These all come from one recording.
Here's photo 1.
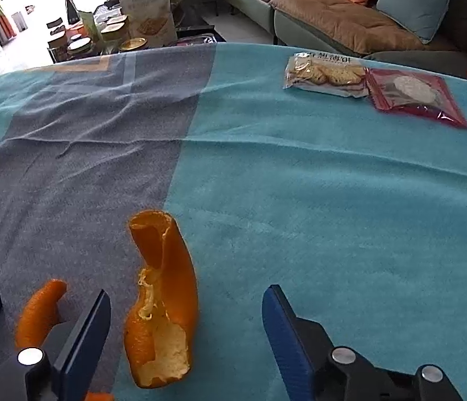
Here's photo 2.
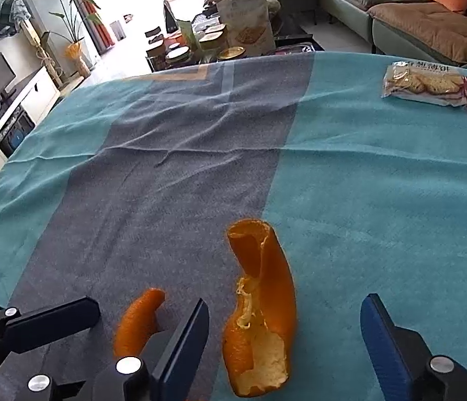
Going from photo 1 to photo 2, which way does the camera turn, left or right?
Left
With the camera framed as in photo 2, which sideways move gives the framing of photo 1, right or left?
Right
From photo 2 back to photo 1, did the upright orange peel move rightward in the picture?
No
